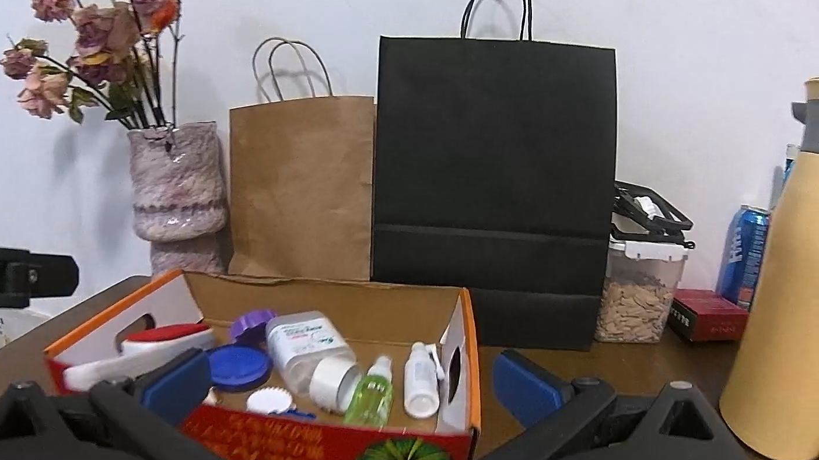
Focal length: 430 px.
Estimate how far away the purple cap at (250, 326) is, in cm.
44.1
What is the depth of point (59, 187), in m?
0.705
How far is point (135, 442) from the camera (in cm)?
6.3
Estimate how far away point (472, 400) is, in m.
0.243
